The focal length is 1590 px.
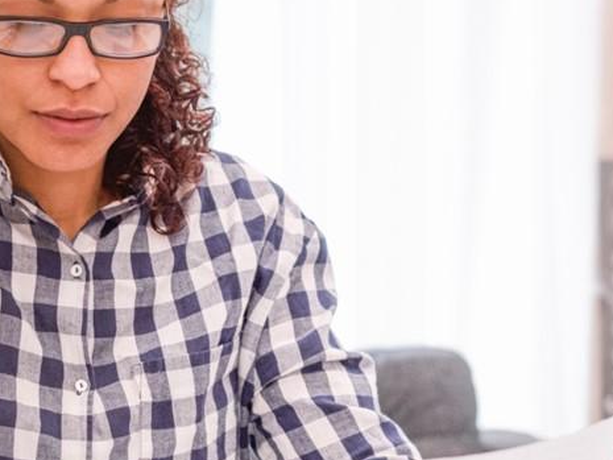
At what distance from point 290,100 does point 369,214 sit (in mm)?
281

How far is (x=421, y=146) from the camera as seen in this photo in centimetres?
326

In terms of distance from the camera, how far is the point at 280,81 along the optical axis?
319 cm

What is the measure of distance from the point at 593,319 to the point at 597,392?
0.15m

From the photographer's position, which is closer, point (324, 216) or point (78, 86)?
point (78, 86)

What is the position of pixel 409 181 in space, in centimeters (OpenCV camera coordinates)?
(21, -10, 326)

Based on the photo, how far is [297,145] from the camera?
319 centimetres

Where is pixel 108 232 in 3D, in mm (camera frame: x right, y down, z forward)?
(-185, 2, 1484)

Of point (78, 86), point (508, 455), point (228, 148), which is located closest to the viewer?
point (508, 455)

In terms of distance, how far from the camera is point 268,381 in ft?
5.01

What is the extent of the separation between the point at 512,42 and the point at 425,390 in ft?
3.72

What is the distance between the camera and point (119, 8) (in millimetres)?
1338

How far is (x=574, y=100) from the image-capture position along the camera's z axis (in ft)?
11.0

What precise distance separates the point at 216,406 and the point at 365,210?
1.76m

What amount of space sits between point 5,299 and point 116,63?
0.78ft

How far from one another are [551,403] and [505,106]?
24.2 inches

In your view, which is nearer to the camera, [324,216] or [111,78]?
[111,78]

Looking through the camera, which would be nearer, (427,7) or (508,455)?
(508,455)

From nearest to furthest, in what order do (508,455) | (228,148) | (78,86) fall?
(508,455) < (78,86) < (228,148)

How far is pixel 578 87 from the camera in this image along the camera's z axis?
132 inches

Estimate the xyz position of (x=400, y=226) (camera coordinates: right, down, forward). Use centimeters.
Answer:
(19, -1, 324)

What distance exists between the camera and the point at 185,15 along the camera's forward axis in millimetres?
1748

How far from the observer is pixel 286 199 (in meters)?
1.63
